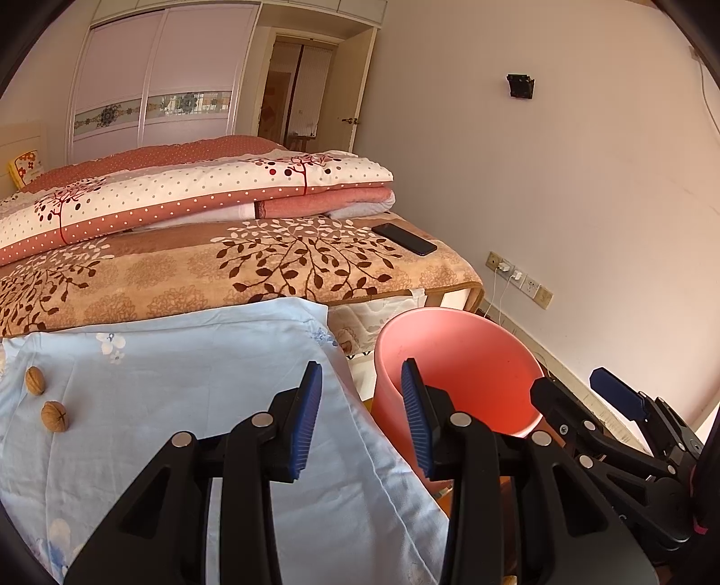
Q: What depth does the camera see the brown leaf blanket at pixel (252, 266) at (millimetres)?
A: about 433 millimetres
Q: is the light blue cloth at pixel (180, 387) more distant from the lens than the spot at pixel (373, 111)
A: no
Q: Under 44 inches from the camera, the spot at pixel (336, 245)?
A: yes
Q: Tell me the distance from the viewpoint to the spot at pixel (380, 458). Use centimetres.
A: about 21.1 centimetres
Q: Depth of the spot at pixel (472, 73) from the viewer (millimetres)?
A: about 1151 millimetres
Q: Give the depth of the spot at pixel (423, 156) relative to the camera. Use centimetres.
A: about 167.8 centimetres
